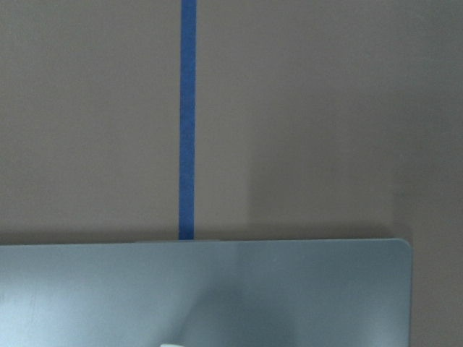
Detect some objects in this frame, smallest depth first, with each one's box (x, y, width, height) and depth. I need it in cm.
- silver laptop: [0, 239, 412, 108], 21.9 cm
- blue tape strip: [179, 0, 18, 240], 22.0 cm

